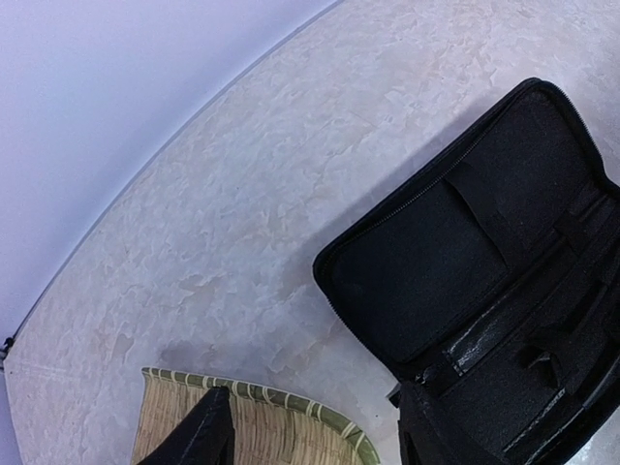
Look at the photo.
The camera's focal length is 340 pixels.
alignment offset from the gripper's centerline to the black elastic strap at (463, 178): Right by 9.2 centimeters, then up by 3.2 centimeters.
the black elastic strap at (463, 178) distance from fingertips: 15.9 centimeters.
